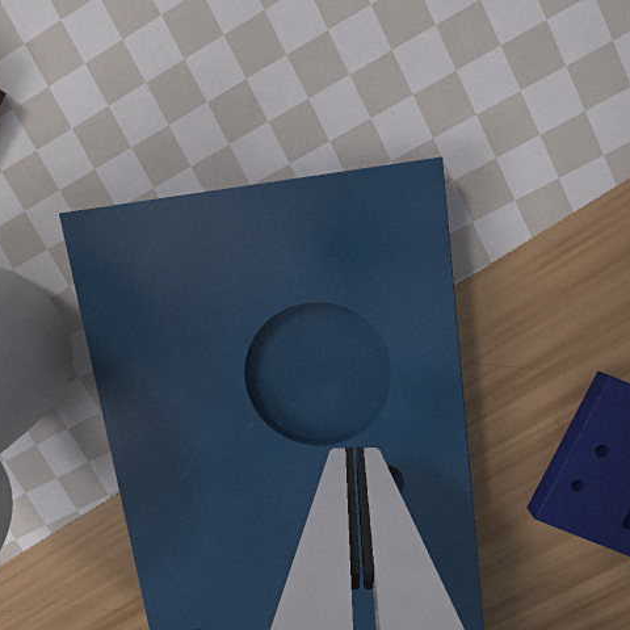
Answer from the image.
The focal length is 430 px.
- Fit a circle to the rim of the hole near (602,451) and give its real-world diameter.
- approximately 5 millimetres
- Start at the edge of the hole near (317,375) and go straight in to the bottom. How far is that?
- approximately 6 millimetres
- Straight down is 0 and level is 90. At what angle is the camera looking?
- approximately 10°
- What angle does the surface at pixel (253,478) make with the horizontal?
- approximately 0°
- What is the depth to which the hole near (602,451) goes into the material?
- approximately 5 millimetres
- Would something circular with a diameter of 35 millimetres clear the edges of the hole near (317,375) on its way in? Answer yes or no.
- yes
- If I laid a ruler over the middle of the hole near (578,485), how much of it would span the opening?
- approximately 5 millimetres
